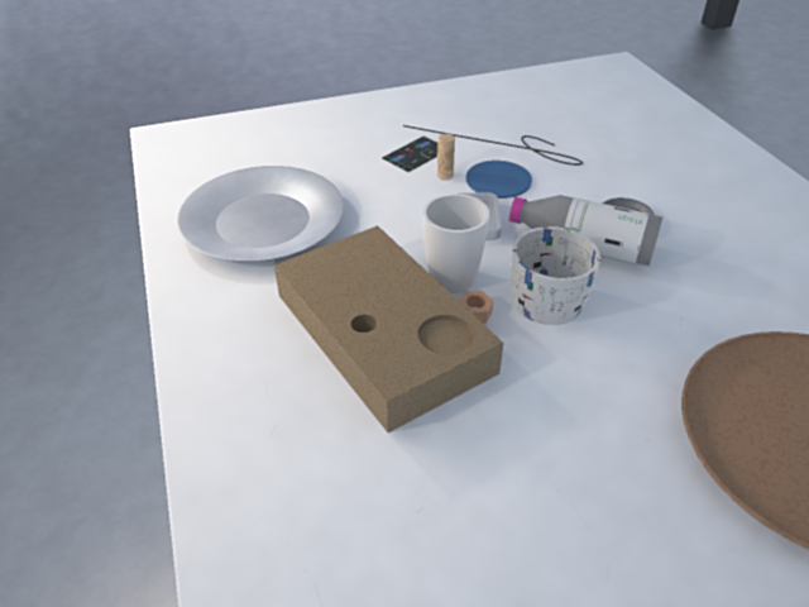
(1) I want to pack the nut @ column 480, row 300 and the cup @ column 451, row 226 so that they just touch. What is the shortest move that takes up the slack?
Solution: Roughly 15 mm.
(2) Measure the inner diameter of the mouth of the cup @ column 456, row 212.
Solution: Roughly 61 mm.
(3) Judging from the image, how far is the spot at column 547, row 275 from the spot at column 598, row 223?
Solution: Roughly 80 mm.
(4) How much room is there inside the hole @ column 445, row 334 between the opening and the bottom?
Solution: Roughly 7 mm.
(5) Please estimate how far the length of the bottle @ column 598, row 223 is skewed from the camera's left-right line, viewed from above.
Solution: Roughly 23 deg.
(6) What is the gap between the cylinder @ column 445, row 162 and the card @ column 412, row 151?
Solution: Roughly 30 mm.
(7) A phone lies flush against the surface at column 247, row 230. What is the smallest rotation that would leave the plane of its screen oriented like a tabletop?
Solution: Roughly 0 deg.
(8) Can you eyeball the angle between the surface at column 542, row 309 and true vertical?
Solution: Roughly 8 deg.
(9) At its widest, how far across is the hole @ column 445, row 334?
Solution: Roughly 52 mm.
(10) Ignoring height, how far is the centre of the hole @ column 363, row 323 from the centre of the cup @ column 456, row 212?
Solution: Roughly 147 mm.
